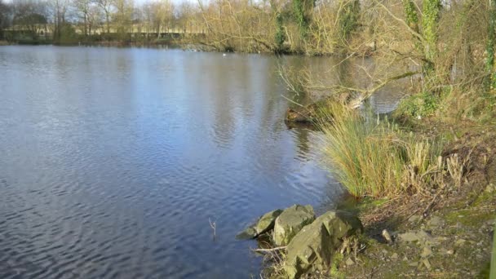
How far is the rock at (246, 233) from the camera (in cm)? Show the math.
Edge pixels: (235, 238), (254, 228)
True size ≈ 35.4 cm
Apparent size = sqrt((254 - 235)^2 + (238 - 228)^2) = 21 px
Focal length ≈ 490 px
Distance from the camera = focal length * true size / apparent size = 490 * 35.4 / 21 = 826.0 cm
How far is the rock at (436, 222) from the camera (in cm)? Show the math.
Edge pixels: (427, 222), (443, 220)
True size ≈ 22.0 cm
Apparent size = sqrt((443 - 427)^2 + (222 - 220)^2) = 16 px
Distance from the camera = focal length * true size / apparent size = 490 * 22.0 / 16 = 673.8 cm
